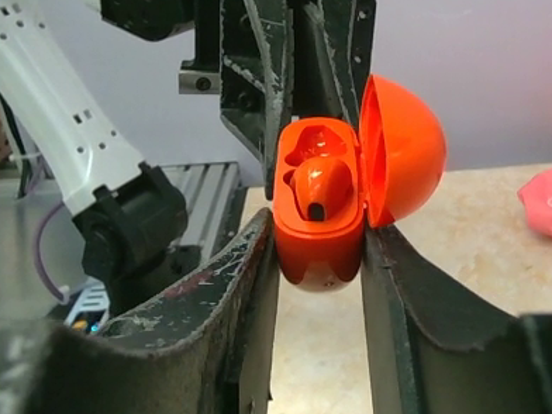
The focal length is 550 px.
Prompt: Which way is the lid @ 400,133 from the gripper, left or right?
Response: Right.

